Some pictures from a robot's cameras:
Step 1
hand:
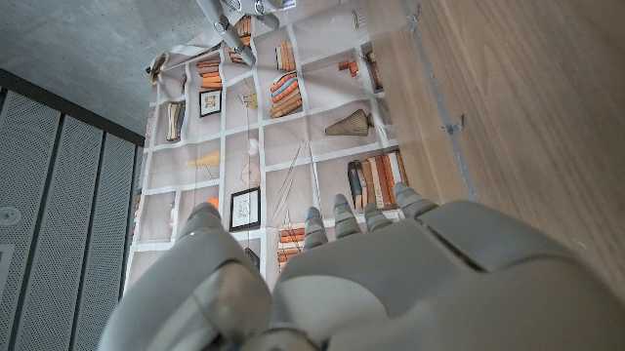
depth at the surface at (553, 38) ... 12.9cm
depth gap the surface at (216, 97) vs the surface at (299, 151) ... 16.4cm
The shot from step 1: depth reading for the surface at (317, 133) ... 64.6cm
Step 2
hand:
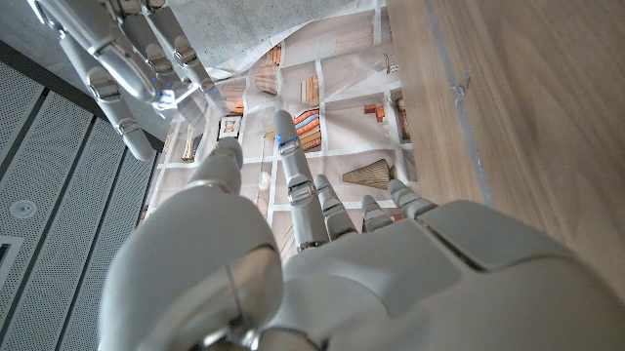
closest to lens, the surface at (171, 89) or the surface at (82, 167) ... The surface at (171, 89)
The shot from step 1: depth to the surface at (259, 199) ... 63.0cm
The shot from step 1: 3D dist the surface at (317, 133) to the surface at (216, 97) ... 42.9cm
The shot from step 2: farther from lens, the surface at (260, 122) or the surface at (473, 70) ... The surface at (260, 122)
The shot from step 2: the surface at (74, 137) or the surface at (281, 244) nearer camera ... The surface at (281, 244)
